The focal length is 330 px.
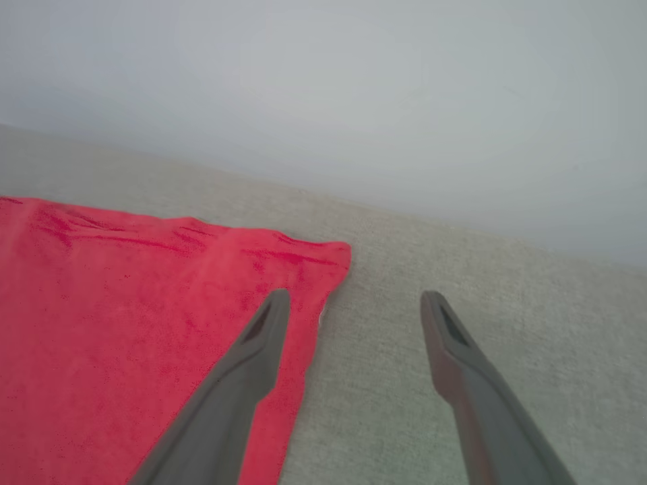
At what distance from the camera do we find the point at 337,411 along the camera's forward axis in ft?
0.610

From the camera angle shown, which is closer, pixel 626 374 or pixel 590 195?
pixel 626 374

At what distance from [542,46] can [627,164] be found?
142 millimetres

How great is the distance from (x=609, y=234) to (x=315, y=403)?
0.370 m

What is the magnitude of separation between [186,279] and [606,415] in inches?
11.01

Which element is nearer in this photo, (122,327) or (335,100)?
(122,327)

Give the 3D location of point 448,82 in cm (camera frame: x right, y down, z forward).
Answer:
(10.4, -13.3, 26.8)

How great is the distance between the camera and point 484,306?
0.219m

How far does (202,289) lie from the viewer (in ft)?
0.777

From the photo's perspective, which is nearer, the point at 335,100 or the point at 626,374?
the point at 626,374

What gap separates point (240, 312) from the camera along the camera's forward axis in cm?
22.3

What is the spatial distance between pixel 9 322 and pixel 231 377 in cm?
24.8

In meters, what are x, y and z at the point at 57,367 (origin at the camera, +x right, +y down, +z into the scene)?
(-0.163, 0.077, 0.212)

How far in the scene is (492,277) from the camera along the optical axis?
23.3 cm

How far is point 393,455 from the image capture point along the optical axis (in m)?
0.173

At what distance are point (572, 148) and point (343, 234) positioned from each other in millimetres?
219

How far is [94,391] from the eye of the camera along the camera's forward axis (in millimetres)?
203

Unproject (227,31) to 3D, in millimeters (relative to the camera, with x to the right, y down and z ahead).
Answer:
(-84, -187, 297)

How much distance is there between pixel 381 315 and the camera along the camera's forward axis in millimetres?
219

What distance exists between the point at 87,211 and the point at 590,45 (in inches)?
15.80

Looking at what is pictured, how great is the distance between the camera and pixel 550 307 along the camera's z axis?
21.7 centimetres
